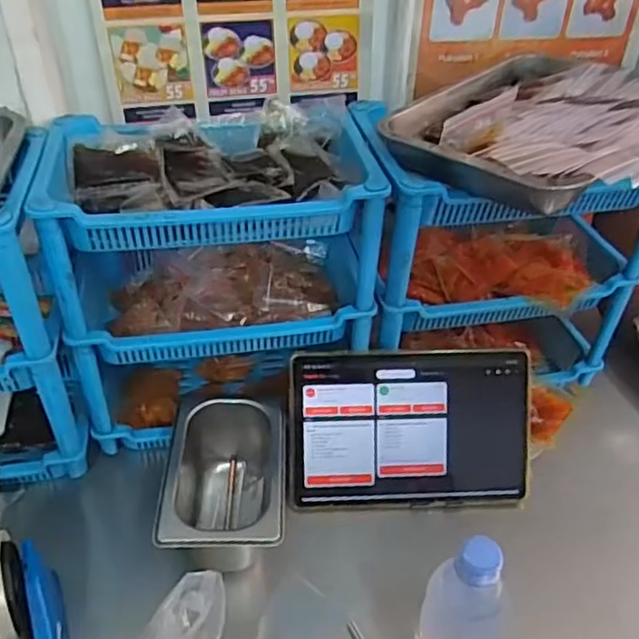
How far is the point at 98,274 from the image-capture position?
2.318ft

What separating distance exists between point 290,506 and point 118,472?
0.712 ft

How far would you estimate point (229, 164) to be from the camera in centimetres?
62.6

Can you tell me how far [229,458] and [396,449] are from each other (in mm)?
186

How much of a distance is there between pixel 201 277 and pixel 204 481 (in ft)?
0.731

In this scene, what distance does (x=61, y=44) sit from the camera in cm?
66.3

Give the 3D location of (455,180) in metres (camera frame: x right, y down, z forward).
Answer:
(0.128, -0.131, 0.589)

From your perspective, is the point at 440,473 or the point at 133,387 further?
the point at 133,387

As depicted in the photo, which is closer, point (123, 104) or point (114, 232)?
point (114, 232)

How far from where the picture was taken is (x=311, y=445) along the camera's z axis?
65.7cm

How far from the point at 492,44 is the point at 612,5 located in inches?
6.00

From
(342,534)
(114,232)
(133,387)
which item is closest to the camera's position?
(114,232)

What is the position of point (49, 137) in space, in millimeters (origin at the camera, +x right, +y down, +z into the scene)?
(-258, -174, 597)

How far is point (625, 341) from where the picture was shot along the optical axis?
0.863m

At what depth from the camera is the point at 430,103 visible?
0.655 meters

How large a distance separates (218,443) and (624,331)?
0.579 m

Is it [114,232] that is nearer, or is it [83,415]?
[114,232]

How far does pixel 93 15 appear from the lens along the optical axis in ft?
2.107

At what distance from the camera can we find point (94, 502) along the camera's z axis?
0.706m

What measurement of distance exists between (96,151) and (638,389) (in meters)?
0.730

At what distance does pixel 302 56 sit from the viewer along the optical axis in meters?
0.708

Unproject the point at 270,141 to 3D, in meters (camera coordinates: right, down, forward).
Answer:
(-0.052, -0.189, 0.661)

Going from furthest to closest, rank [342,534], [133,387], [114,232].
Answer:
[133,387] > [342,534] > [114,232]
